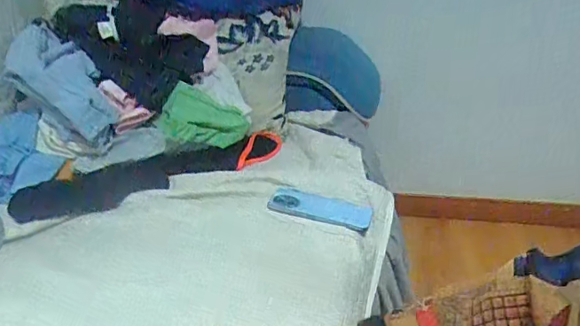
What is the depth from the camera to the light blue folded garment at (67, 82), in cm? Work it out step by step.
Opposite edges: (13, 41), (115, 122)
True size parallel to the image plane ≈ 24.5 cm
Size in pixels = √((115 − 13)² + (122 − 41)²) = 130 px
Focal length ≈ 490 px
Distance = focal length × true size ÷ size in pixels = 490 × 24.5 ÷ 130 = 92.3 cm
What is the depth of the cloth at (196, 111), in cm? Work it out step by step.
Opposite edges: (155, 122), (250, 121)
True size parallel to the image plane ≈ 18.1 cm
Size in pixels = √((250 − 155)² + (122 − 121)²) = 95 px
Distance = focal length × true size ÷ size in pixels = 490 × 18.1 ÷ 95 = 93.4 cm
